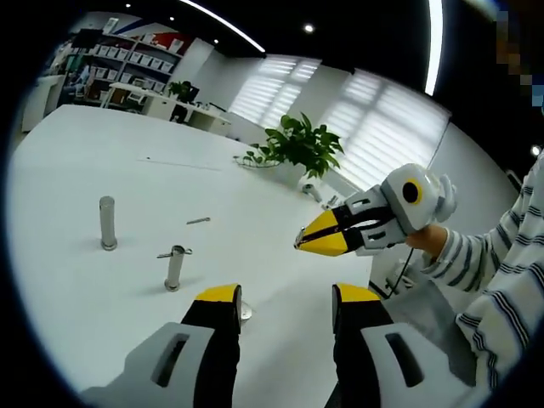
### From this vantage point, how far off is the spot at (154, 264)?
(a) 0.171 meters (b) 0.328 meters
(a) 0.171 meters

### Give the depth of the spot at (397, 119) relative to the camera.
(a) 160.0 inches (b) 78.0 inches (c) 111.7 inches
(b) 78.0 inches

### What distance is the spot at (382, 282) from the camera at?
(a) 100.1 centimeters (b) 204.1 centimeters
(b) 204.1 centimeters

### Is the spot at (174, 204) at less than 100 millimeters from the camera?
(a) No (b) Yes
(a) No

